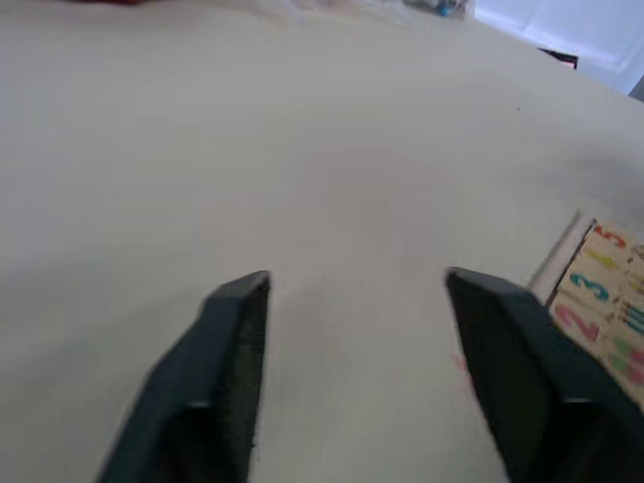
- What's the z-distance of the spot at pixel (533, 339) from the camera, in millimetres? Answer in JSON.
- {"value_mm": 64}
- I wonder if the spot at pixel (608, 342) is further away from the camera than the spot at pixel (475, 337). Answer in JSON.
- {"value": true}
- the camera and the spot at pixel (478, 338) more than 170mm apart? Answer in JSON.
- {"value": false}
